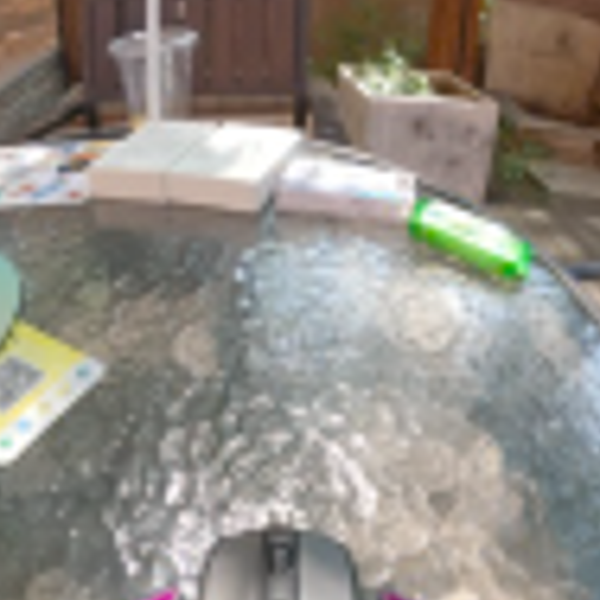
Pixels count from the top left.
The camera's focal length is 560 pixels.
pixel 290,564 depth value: 18 centimeters
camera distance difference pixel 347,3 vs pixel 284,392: 273 centimeters
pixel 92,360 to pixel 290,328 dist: 11 centimeters
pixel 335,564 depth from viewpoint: 18 centimeters
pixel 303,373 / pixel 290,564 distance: 13 centimeters
